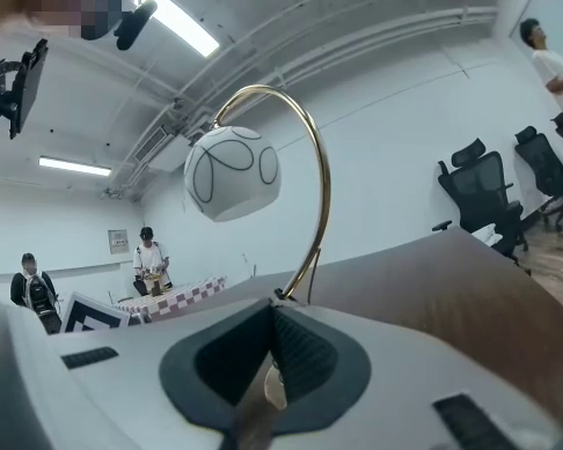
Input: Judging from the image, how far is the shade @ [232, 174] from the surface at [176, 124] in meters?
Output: 2.82
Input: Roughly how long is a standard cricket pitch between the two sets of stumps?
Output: About 20 metres (22 yards).
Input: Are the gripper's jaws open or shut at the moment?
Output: The gripper looks open, with a gap between its two dark jaws.
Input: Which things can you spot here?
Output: I can see a lamp with a gold arm and white shade, a brown table, black office chairs, a checkered cloth, ceiling lights, a black and white square marker, a few people and the gripper.
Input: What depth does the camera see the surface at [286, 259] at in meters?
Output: 2.14
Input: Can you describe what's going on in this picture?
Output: A wide-angle view from a gripper shows a lamp with a curved gold arm and a patterned white shade beside a brown tabletop. Behind it is a white-walled room with strip lights and exposed pipes on the ceiling. A few people are in the background, and black office chairs stand on the right.
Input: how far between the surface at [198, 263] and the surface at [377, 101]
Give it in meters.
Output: 3.42
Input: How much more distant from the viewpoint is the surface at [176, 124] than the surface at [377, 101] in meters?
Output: 0.48
